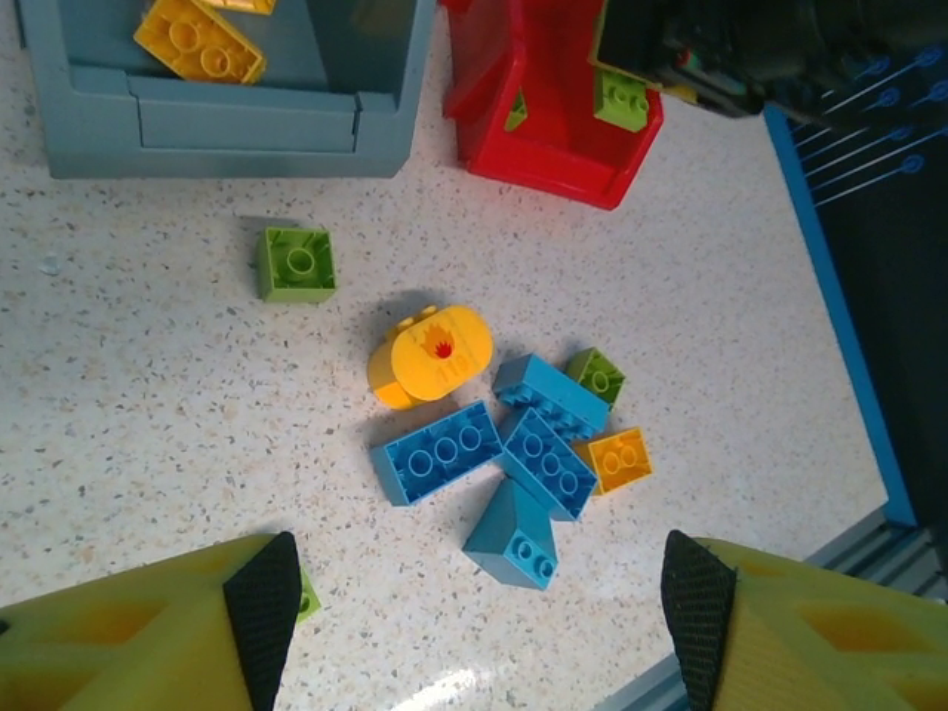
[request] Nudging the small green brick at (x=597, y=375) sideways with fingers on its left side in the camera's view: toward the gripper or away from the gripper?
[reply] away from the gripper
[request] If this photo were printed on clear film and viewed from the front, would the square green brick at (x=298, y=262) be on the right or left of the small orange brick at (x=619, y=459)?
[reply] left
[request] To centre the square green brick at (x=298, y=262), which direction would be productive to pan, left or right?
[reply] left
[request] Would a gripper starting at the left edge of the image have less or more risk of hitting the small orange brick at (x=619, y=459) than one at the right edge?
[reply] less
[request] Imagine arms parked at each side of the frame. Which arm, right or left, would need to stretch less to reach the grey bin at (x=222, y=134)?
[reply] left
